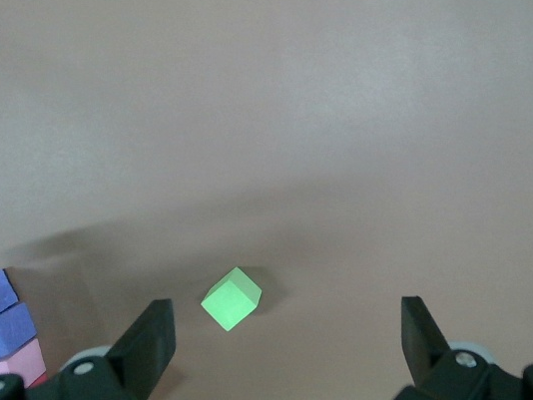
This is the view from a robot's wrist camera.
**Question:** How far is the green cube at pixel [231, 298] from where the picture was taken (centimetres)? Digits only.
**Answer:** 57.1

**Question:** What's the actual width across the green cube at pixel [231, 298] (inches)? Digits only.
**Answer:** 3.2

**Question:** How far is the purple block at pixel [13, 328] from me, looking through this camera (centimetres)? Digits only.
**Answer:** 60.1

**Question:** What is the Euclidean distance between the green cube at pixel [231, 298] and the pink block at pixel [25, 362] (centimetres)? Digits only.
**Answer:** 35.5

